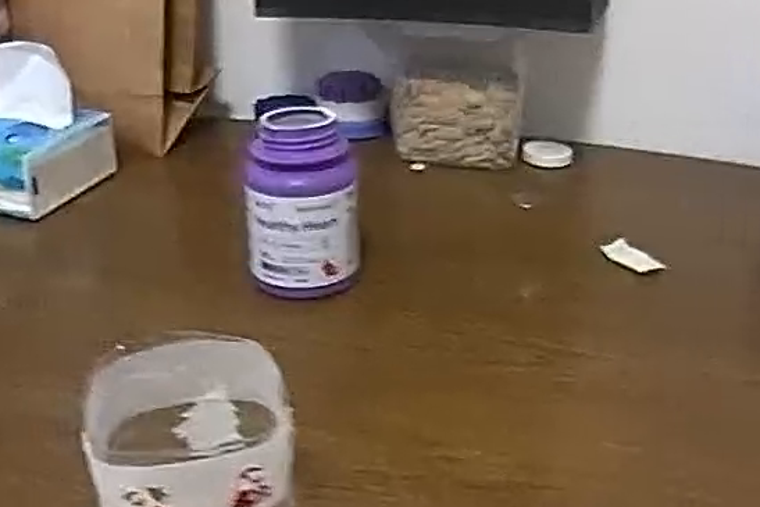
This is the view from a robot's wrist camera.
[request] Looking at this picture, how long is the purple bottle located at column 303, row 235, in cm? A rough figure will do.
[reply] 11 cm
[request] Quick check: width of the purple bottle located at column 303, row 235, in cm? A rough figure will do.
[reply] 6 cm
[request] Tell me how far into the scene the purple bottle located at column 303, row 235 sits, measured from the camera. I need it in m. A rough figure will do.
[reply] 0.46 m
